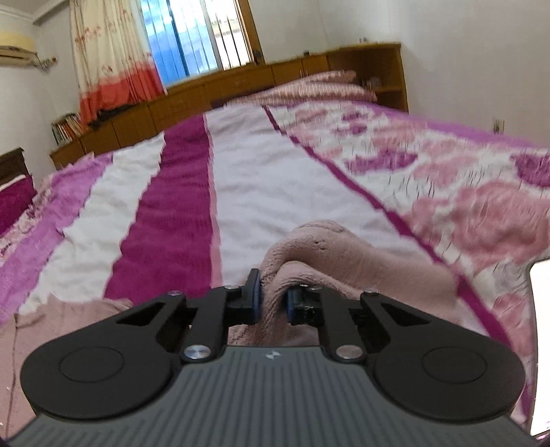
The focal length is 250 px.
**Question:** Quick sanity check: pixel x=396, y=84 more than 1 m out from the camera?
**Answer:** yep

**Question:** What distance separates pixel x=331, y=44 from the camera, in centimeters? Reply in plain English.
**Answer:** The camera sees pixel x=331, y=44 at a depth of 230.3 cm.

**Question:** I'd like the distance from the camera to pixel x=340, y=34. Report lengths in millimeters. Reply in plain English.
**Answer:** Pixel x=340, y=34 has a depth from the camera of 2096 mm.

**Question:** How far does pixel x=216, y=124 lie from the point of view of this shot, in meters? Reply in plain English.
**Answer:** Pixel x=216, y=124 appears at a camera distance of 0.837 m.

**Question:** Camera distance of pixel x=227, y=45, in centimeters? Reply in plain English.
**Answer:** In this image, the depth of pixel x=227, y=45 is roughly 238.4 cm.

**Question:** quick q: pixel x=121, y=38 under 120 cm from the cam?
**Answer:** nope

